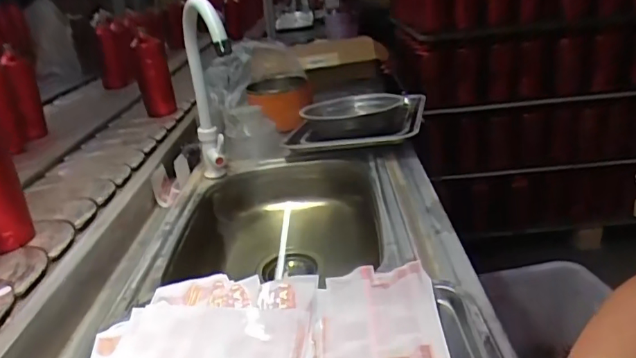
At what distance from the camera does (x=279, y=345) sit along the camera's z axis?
0.487 m

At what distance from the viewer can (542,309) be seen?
49.74 inches

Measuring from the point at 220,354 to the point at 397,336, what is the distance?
171 mm

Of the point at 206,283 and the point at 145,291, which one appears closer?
the point at 206,283

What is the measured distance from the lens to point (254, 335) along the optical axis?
49.9 centimetres

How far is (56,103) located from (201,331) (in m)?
1.172

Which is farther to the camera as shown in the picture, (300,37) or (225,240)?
(300,37)

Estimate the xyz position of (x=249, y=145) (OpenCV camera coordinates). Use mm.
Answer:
(-132, -65, 969)

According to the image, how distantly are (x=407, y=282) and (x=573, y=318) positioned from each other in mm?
979

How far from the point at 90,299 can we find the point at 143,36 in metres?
0.725

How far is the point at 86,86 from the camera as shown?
1.562 meters

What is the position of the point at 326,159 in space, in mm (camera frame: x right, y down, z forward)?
(16, -35, 915)

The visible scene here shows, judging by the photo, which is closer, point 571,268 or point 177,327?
point 177,327

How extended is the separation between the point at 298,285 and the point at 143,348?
0.545 feet

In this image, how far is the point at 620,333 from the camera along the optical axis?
0.313m

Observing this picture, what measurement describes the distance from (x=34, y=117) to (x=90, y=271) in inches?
27.33

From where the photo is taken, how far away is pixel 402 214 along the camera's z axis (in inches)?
28.11

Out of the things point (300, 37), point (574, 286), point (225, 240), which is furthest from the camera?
point (300, 37)

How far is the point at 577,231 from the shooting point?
178.6 centimetres

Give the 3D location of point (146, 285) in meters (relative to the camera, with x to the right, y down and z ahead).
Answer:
(-0.212, 0.131, 0.616)

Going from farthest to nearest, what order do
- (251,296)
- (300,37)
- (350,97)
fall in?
(300,37) → (350,97) → (251,296)

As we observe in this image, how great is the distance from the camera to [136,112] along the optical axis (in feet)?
4.046

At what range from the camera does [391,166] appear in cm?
87.0
